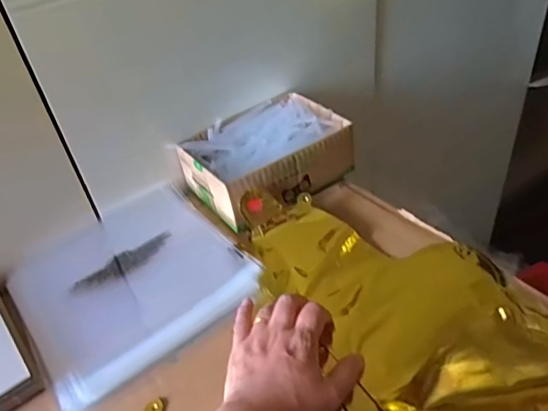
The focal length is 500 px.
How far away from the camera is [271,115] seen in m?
0.649

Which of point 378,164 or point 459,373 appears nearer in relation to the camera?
point 459,373

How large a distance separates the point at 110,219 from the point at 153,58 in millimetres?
252

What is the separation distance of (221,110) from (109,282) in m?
0.337

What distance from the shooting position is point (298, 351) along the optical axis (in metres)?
0.400

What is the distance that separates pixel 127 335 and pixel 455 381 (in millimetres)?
395

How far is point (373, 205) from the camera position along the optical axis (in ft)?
1.938

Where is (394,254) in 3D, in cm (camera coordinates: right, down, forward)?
(12.7, 5.2, 52.4)

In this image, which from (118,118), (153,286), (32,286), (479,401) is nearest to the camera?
(479,401)

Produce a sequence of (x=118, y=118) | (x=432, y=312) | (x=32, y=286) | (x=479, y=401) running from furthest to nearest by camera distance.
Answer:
1. (x=118, y=118)
2. (x=32, y=286)
3. (x=432, y=312)
4. (x=479, y=401)

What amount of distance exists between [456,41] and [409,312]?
1377 millimetres

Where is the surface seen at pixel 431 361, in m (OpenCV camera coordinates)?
(0.123, 0.122, 0.389)

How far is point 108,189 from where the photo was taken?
28.46 inches

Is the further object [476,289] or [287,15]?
[287,15]

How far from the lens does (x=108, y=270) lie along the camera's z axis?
0.546 metres

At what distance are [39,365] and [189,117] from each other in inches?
16.76

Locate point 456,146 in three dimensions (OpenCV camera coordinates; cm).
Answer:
(59.1, -19.2, 161.8)

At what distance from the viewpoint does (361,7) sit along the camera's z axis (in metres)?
0.691

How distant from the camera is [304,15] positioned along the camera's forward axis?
0.734 m

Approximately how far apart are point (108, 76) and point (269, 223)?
34.9cm

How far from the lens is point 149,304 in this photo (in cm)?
65.2

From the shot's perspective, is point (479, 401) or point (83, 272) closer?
point (479, 401)

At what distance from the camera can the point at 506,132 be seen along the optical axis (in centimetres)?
157.3
